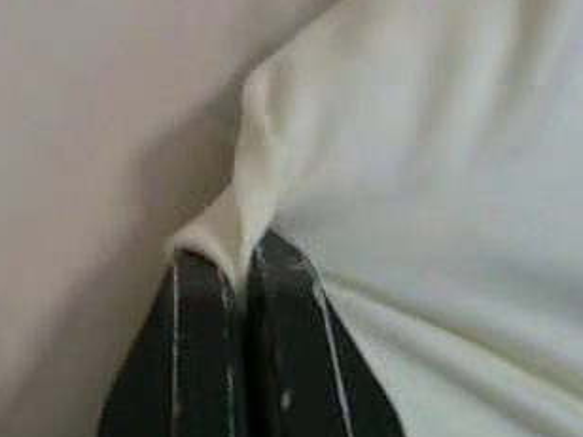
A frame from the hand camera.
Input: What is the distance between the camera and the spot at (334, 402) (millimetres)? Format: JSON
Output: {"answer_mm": 76}
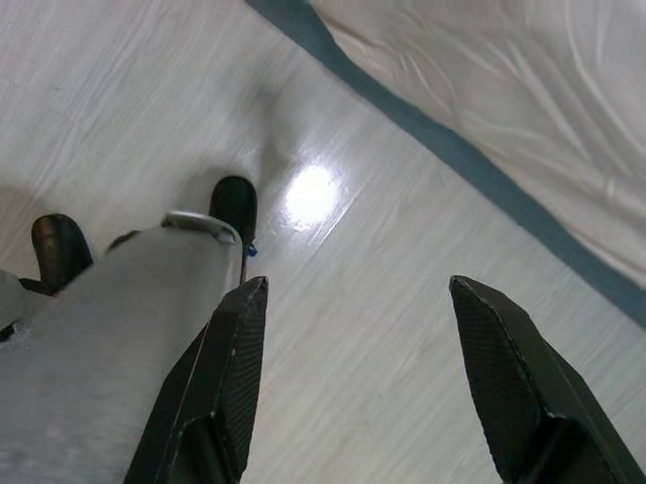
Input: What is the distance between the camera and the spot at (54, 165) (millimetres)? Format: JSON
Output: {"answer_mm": 573}
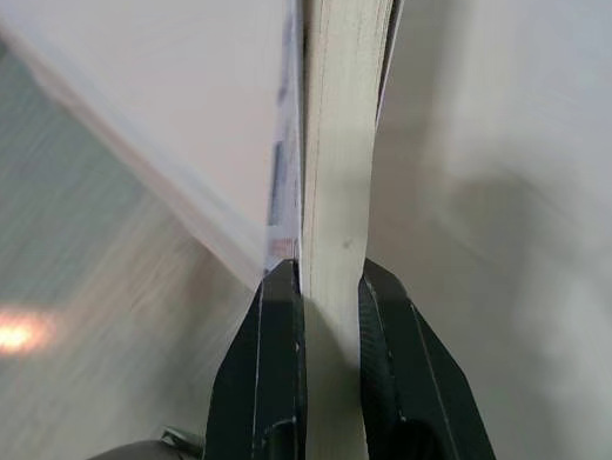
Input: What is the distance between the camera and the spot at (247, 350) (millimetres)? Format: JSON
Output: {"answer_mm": 74}
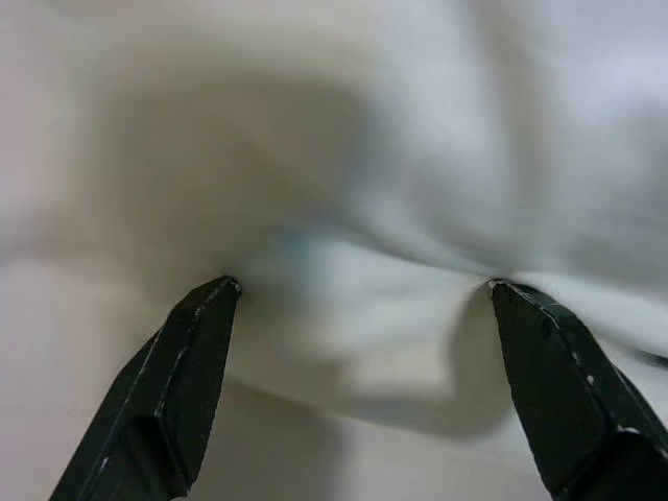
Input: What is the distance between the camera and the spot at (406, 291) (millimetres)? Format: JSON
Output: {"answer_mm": 103}
